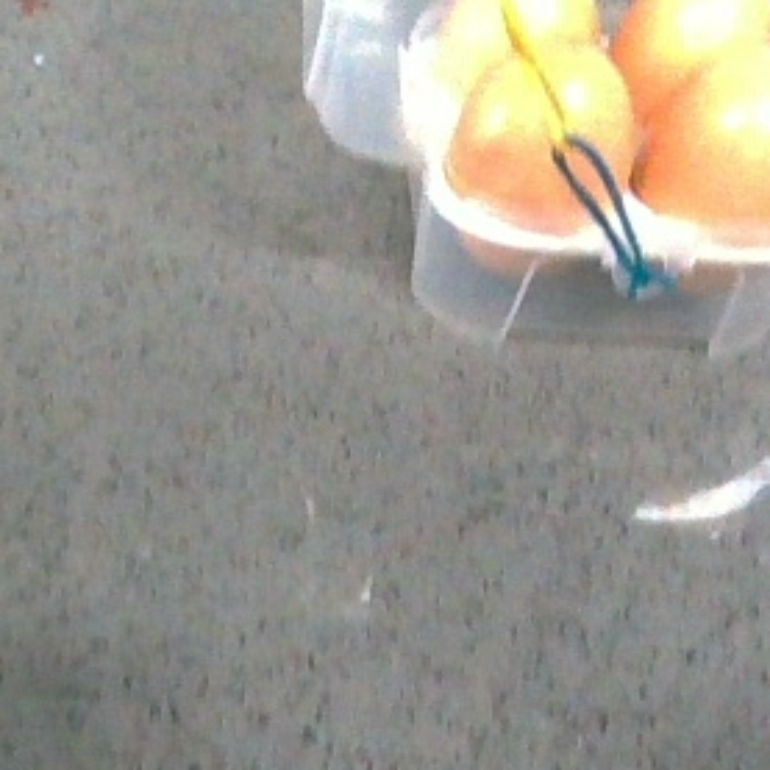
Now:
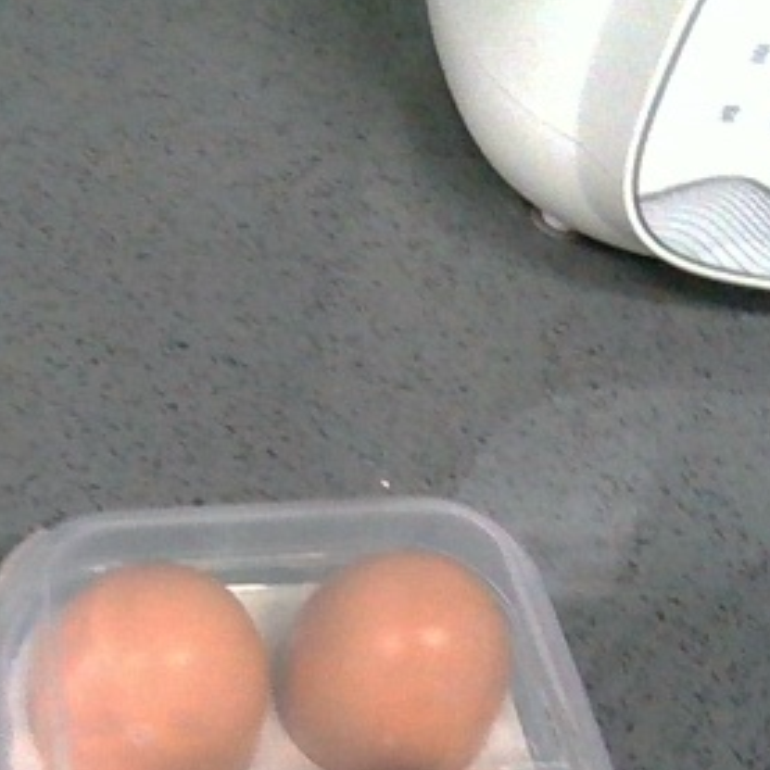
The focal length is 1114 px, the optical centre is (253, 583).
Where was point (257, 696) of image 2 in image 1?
[589, 31]
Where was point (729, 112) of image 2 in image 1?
out of view
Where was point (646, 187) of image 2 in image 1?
out of view
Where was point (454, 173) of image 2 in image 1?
out of view
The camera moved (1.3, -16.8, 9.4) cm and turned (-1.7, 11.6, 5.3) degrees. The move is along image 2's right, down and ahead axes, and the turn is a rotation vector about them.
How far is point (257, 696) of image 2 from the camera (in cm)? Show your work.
Match in image 1: (589, 31)
Lens distortion: small
Corrected for the turn = (589, 31) rotated by (1.7, -11.6, -5.3) degrees = (306, -9)
Shift in y = -9 - 696 = -705 px
Pixels from centre = -9 - 583 = -592 px
Depth = (focal length * move down - pixels from centre * move ahead) / shift = (1114 * (-16.8) - (-592) * 9.4) / (-705) = (-18715.2 - (-5564.8)) / (-705) = -13150.4 / (-705) = 18.7 cm
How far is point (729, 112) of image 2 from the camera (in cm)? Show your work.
Match in image 1: out of view, so can't triangulate
Depth by eye: about 28.9 cm
